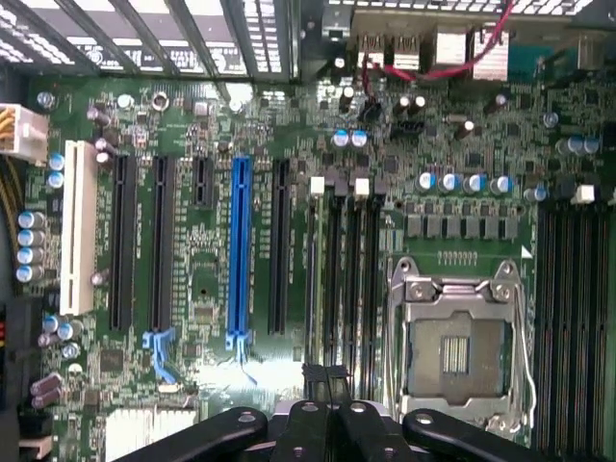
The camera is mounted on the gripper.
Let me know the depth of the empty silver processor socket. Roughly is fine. Around 20 centimetres
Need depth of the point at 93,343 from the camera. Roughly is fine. Around 20 centimetres
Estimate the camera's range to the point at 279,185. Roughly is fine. Around 19 centimetres
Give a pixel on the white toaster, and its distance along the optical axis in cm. No white toaster in this image
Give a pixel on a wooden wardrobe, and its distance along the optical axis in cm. No wooden wardrobe visible
